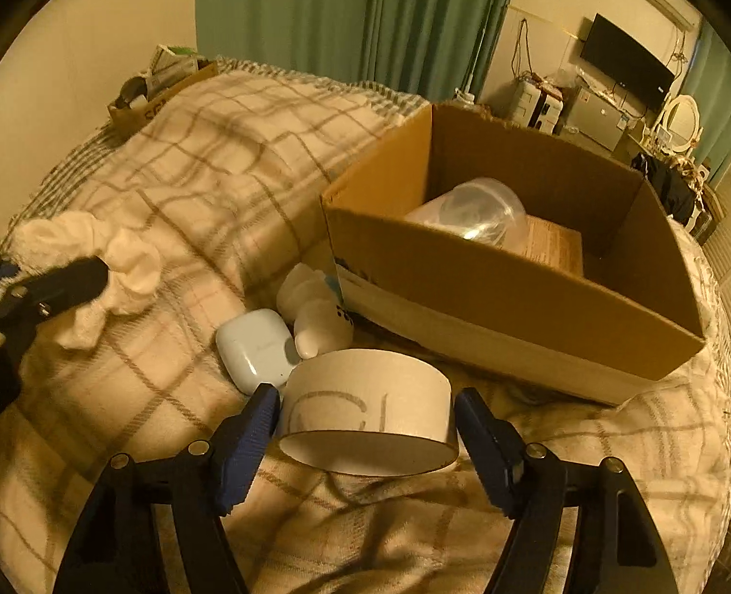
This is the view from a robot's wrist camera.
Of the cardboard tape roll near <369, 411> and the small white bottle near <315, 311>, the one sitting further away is the small white bottle.
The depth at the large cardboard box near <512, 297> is 11.5 cm.
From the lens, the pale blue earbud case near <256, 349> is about 16.0 cm away.
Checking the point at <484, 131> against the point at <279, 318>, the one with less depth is the point at <279, 318>.
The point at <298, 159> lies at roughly 25.2 cm from the camera.
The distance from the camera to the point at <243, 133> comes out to 23.2 cm.
